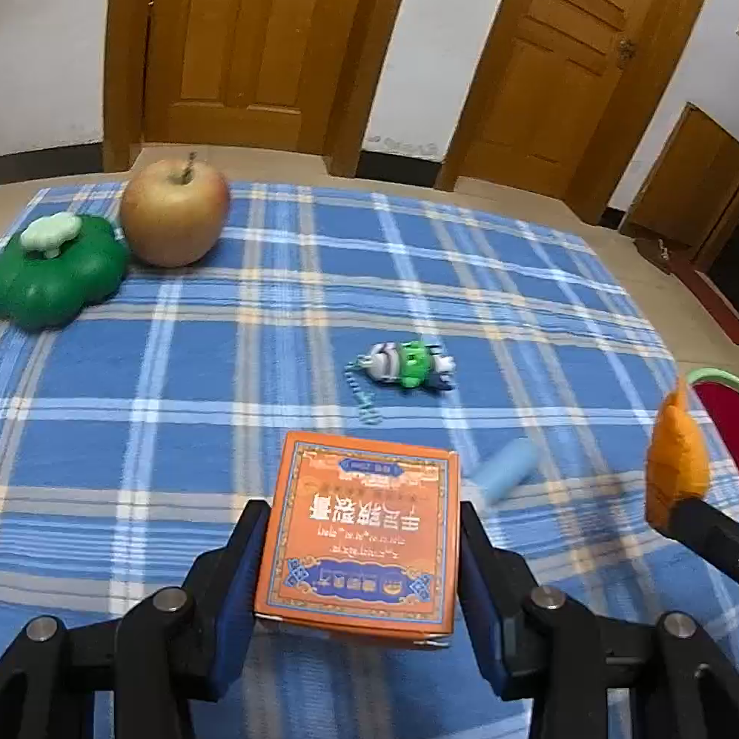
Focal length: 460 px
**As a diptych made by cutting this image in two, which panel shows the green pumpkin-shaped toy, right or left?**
Left.

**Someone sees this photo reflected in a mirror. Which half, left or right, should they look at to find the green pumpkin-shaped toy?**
Right.

